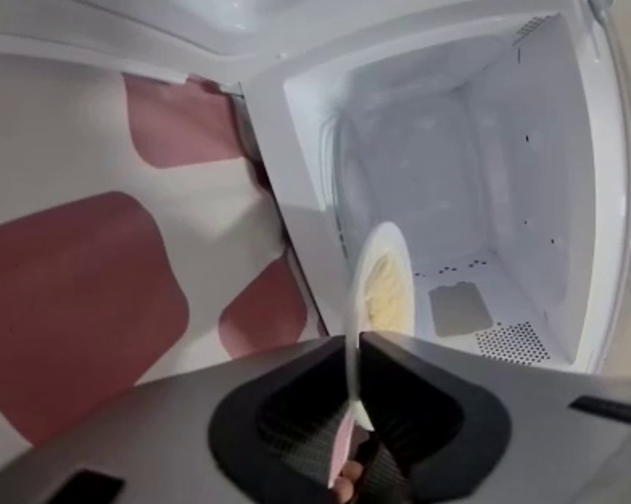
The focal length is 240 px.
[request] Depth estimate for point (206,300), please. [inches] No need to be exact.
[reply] Roughly 5 in from the viewpoint.
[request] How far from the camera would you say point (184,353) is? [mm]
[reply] It's about 100 mm away.
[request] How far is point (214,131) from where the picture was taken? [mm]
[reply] Looks like 128 mm.
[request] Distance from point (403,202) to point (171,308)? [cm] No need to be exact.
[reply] Just about 35 cm.
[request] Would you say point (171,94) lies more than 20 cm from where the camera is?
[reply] No.
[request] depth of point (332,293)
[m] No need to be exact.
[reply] 0.18 m from the camera.
